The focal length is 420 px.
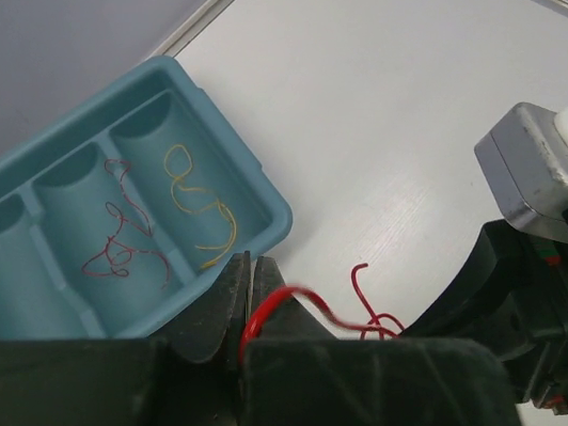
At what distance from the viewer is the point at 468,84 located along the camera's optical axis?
572 mm

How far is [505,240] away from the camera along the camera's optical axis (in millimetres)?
191

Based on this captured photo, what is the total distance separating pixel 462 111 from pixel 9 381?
0.606 m

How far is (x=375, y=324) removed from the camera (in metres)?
0.480

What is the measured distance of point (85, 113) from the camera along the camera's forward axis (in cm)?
51.6

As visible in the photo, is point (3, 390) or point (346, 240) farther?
point (346, 240)

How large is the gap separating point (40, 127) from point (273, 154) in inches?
13.43

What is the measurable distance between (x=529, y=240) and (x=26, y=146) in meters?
0.542

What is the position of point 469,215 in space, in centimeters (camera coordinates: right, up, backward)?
(22.5, -0.3, -51.4)

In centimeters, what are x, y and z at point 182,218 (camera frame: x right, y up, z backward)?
(-13.1, -0.7, -53.2)

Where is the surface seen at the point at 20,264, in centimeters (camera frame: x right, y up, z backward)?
(-34.9, -6.8, -53.8)

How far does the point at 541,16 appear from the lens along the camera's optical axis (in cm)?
59.7

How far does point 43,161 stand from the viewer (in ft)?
1.728

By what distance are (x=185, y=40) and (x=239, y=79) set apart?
0.413 ft

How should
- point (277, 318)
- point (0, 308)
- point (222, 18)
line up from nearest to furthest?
point (277, 318) < point (0, 308) < point (222, 18)

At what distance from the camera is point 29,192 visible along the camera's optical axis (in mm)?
529

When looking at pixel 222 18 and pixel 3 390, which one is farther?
pixel 222 18

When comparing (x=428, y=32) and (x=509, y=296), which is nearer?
(x=509, y=296)

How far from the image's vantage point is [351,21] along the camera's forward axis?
2.059 feet

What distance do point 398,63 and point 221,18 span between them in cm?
28.5

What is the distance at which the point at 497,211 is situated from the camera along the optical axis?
0.512 metres

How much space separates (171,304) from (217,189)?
0.585ft

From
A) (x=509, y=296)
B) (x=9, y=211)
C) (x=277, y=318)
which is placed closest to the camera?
(x=277, y=318)
